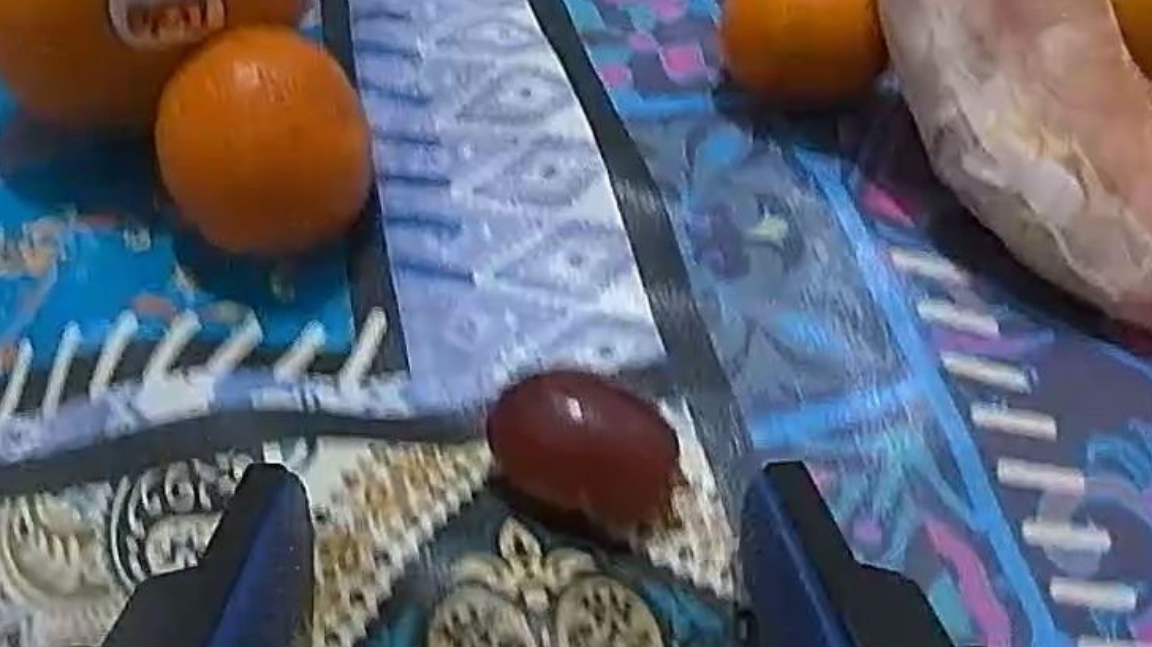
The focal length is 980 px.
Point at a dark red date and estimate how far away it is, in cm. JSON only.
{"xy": [583, 454], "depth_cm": 12.1}
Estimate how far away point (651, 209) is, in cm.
16.2
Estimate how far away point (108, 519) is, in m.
0.13
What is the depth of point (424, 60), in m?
0.18
